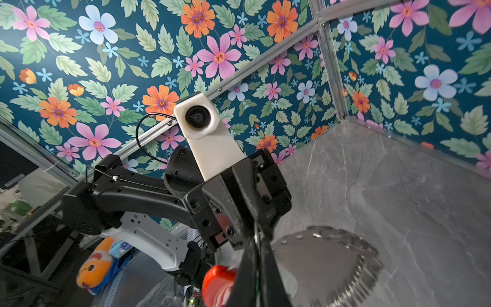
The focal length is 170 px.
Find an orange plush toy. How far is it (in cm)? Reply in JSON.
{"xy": [94, 269], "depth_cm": 69.5}
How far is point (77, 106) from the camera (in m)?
0.540
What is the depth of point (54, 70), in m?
0.495
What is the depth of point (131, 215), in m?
0.370
